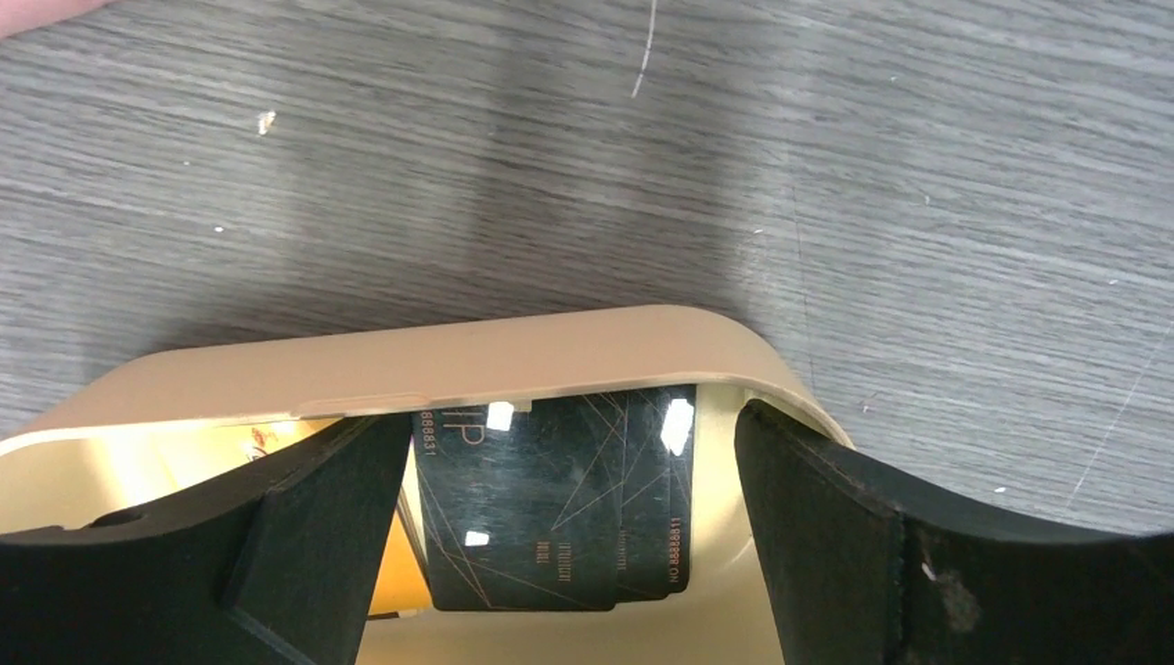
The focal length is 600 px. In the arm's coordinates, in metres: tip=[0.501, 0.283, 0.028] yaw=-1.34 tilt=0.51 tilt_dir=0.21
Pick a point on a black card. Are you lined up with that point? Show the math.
Black card: pixel (519, 484)
Where the gripper would land: (567, 412)
Error right in the picture ~ -0.012 m
Error up in the picture ~ -0.021 m
Picture right, in the arm's axes = (cos(yaw), sin(yaw)) = (cos(-1.34), sin(-1.34)) = (0.229, -0.973)
Picture up, in the arm's axes = (-sin(yaw), cos(yaw)) = (0.973, 0.229)
Move = error right * picture right + error up * picture up = -0.012 * (0.229, -0.973) + (-0.021) * (0.973, 0.229) = (-0.023, 0.007) m
New position = tip + move = (0.501, 0.283) + (-0.023, 0.007) = (0.478, 0.290) m
Distance to move = sqrt((-0.023)**2 + 0.007**2) = 0.024 m
Lined up (within 0.02 m)? 0.024 >= 0.02, so no
